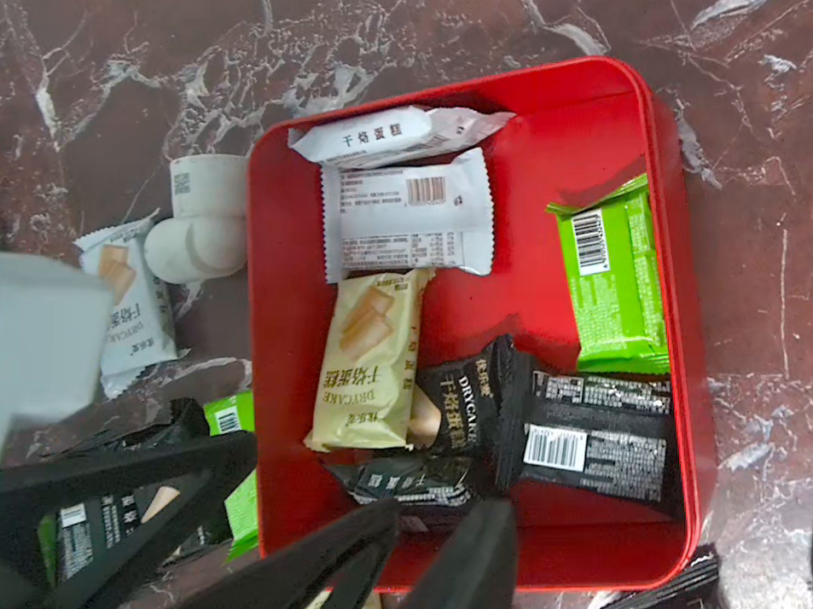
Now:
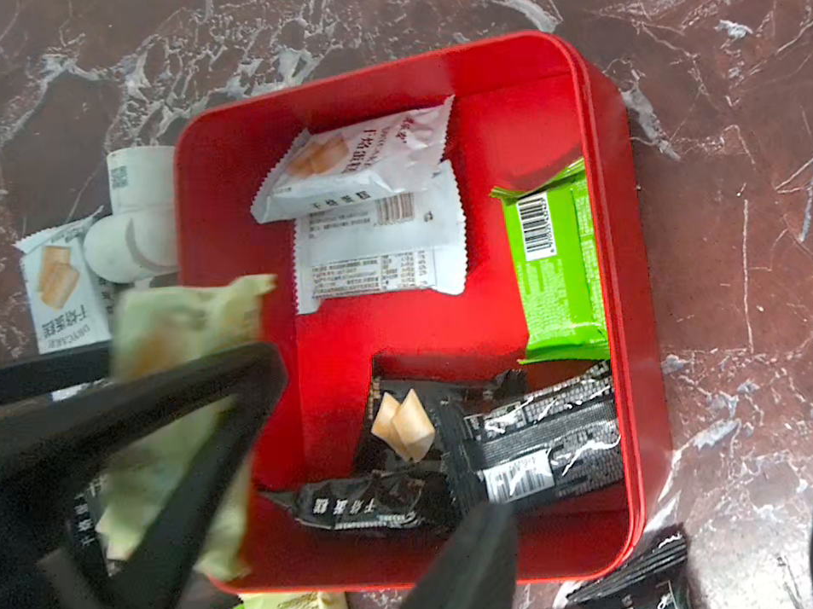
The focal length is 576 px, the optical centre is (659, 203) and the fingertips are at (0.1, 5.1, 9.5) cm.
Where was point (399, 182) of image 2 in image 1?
[455, 197]
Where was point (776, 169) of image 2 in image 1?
out of view
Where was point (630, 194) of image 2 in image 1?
[683, 216]
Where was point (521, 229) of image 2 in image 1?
[575, 245]
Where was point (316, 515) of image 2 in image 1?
[371, 488]
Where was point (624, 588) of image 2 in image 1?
[656, 604]
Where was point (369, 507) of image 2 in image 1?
[420, 482]
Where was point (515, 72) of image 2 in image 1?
[572, 93]
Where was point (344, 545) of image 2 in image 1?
[387, 537]
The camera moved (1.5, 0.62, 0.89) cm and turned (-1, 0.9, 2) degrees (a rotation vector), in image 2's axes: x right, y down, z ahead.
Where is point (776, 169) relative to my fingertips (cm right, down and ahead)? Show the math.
Match in image 1: out of view, so can't triangulate
Depth ≈ 24.9 cm
Right of the camera = (x - centre x) · depth / focal length = (776 - 659) · 24.9 / 576 = 5.1 cm
Down from the camera = (y - centre y) · depth / focal length = (169 - 203) · 24.9 / 576 = -1.5 cm
From the fingertips = (right, down, depth) - fingertips = (5.1, -1.5, 24.9) - (0.1, 5.1, 9.5) = (5.0, -6.6, 15.4) cm
Between the fingers? no
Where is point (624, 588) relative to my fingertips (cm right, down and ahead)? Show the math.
Match in image 1: (656, 604)
Lens distortion: small
Without the rotation = (656, 604) rotated by (1, -0.9, -2) degrees = (661, 589)
Parallax in x = 661 - 624 = 37 px
Pixels from centre = 661 - 659 = 2 px
Depth = (focal length · move right - pixels from centre · move ahead) / parallax = (576 · 1.5 - 2 · 0.89) / 37 = (864 - 1.78) / 37 = 862.22 / 37 = 23.3 cm
Right of the camera ≈ -1.4 cm
Down from the camera ≈ 14.6 cm
From the fingertips = (right, down, depth) - fingertips = (-1.4, 14.6, 23.3) - (0.1, 5.1, 9.5) = (-1.5, 9.5, 13.8) cm
Between the fingers? no
